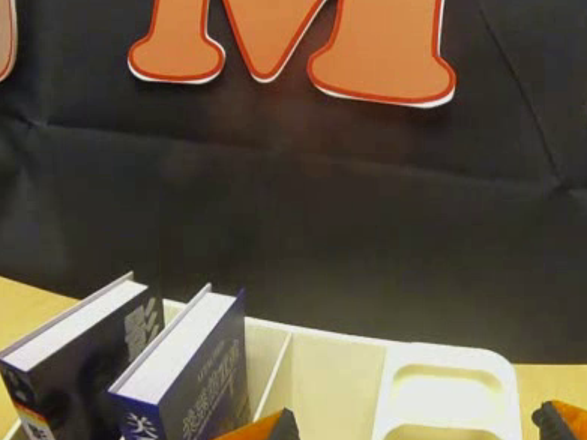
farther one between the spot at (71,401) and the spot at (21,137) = The spot at (21,137)
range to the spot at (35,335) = 27.7 centimetres
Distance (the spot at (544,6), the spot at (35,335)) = 55.3 centimetres
